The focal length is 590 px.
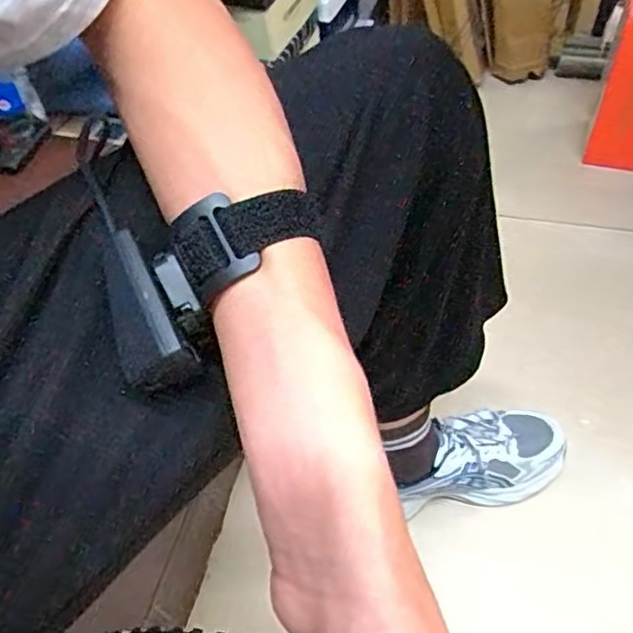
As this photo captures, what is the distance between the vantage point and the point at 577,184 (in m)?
1.063

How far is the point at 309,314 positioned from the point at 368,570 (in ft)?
0.295

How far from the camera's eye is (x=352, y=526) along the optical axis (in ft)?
0.640

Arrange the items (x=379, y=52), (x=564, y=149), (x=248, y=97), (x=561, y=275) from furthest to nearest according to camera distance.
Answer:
(x=564, y=149)
(x=561, y=275)
(x=379, y=52)
(x=248, y=97)

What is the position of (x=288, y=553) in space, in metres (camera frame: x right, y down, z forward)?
(-0.010, 0.083, 0.210)

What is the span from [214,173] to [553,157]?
1.017m

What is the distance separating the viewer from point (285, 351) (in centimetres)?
21.7

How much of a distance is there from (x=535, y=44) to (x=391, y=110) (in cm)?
95.0

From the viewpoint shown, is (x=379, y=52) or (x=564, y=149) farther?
(x=564, y=149)

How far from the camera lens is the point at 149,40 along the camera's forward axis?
0.256 metres

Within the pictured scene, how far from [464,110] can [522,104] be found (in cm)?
91.8

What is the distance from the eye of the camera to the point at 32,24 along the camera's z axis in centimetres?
23.1

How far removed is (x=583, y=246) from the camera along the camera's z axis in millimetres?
982

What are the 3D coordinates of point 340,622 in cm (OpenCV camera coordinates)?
(0.8, 9.8, 19.2)

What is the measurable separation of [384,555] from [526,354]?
73.9cm

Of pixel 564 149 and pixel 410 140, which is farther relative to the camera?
pixel 564 149

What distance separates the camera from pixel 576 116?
1133 millimetres

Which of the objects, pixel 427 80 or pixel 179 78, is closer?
pixel 179 78

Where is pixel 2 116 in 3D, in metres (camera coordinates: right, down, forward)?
(-0.360, -0.230, 0.700)

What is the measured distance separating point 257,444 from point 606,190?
102.1 cm

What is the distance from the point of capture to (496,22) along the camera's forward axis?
3.877 feet

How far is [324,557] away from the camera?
19.9 centimetres

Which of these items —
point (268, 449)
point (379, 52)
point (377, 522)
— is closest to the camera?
point (377, 522)
